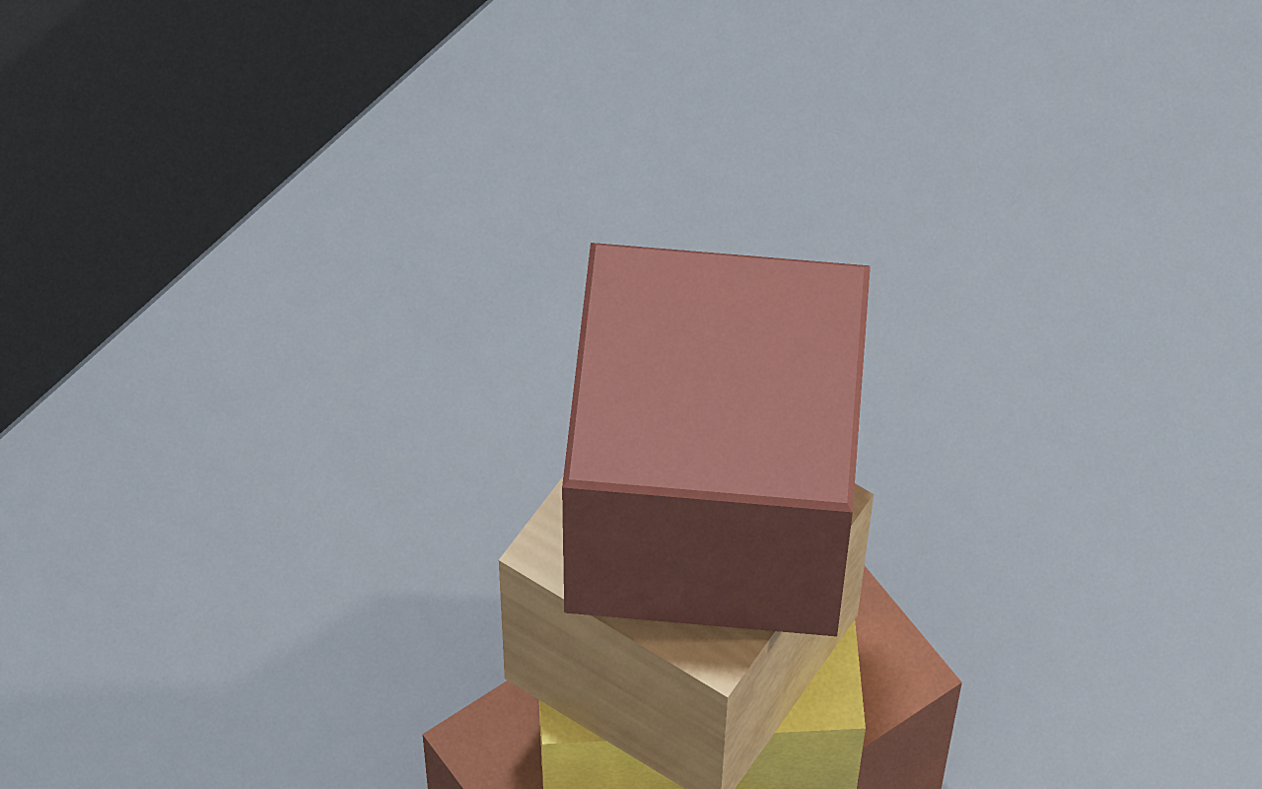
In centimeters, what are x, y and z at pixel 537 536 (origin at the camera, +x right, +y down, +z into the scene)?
(-1.4, 2.2, 57.2)

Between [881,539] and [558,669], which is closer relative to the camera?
[558,669]

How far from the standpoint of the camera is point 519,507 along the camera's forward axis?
705 mm

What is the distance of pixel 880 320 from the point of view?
0.726 m

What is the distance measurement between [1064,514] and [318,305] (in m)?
0.151

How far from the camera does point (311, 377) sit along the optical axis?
0.719 m

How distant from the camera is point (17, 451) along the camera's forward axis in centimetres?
71.0

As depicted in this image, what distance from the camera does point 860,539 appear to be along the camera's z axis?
0.585 meters

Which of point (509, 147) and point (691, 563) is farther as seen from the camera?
point (509, 147)

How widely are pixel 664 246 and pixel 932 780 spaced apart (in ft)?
0.420

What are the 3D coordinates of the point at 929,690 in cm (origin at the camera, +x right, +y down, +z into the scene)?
(5.1, 5.1, 63.6)

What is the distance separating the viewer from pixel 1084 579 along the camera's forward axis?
0.698 meters

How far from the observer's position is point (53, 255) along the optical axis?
0.921 metres

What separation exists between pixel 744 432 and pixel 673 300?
2.4 centimetres

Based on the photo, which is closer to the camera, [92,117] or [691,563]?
[691,563]

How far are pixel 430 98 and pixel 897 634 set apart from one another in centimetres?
17.3

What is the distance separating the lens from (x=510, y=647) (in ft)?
1.951
